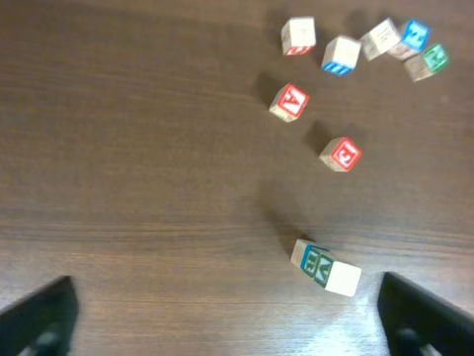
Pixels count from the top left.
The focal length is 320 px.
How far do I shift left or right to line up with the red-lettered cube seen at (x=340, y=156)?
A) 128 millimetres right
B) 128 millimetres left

A

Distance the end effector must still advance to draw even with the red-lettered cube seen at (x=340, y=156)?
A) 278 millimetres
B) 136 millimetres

A

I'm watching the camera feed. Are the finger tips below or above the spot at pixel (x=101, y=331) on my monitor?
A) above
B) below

A

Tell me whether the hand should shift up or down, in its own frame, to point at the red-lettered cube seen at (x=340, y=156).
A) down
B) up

A

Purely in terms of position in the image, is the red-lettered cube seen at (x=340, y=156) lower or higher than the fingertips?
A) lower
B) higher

B

